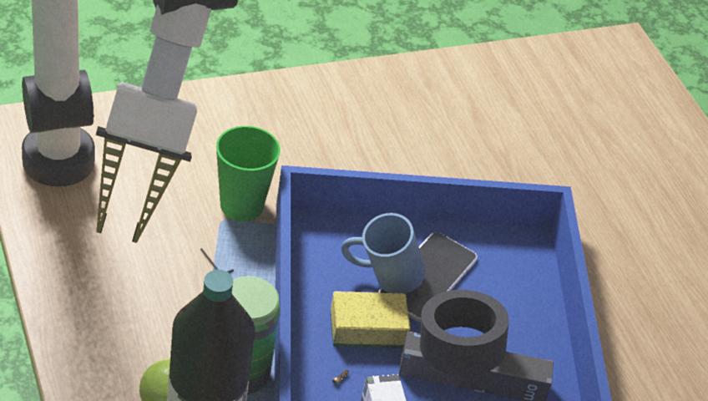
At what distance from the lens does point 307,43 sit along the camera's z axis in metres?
3.360

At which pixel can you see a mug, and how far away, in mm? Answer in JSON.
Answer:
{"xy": [390, 240], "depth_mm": 1919}

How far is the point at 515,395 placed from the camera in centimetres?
182.8

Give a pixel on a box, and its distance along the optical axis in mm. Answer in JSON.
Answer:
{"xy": [498, 381], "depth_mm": 1814}

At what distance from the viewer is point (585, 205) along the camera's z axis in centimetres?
210.2

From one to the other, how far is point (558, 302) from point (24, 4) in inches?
70.86

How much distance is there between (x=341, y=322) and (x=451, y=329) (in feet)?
0.516

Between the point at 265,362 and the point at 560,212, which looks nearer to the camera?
the point at 265,362

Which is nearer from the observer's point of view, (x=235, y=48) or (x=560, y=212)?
(x=560, y=212)

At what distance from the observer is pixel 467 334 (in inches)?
74.72

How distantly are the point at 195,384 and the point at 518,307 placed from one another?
551 mm

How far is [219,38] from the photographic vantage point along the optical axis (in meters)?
3.331

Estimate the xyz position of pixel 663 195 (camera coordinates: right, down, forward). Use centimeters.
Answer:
(45.2, -0.7, 213.7)

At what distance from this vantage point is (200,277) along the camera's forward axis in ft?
6.264

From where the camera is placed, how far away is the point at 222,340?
151.8cm

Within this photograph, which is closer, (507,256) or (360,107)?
(507,256)

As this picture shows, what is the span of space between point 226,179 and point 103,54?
4.571ft

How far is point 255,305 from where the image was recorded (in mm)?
1698

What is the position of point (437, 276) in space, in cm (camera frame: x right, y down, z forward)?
(11.1, 10.2, 195.0)
